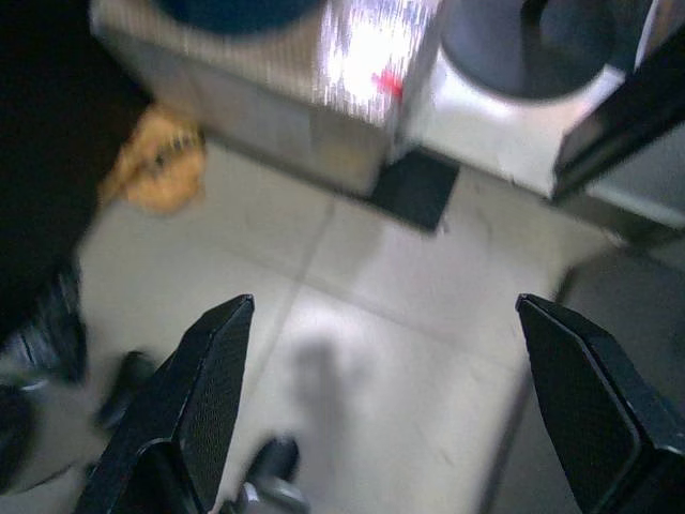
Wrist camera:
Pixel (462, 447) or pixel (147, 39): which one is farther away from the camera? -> Pixel (462, 447)
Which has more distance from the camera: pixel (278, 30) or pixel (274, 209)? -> Pixel (274, 209)
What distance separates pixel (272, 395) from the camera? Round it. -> About 0.68 m
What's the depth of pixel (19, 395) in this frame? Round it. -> About 0.62 m
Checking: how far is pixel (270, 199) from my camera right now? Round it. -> About 0.73 m
